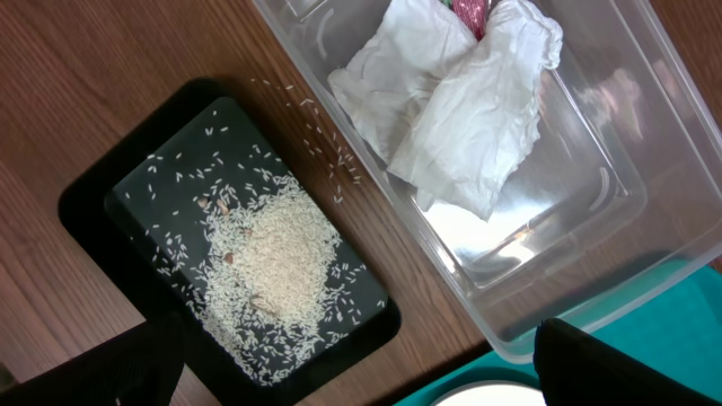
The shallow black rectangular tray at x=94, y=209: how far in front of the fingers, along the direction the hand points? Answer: The shallow black rectangular tray at x=94, y=209: 22.7 centimeters.
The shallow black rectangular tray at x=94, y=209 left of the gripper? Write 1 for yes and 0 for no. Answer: 1
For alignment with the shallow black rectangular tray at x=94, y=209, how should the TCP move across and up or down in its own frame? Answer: Move the gripper 24.7 centimeters left and 8.0 centimeters down.
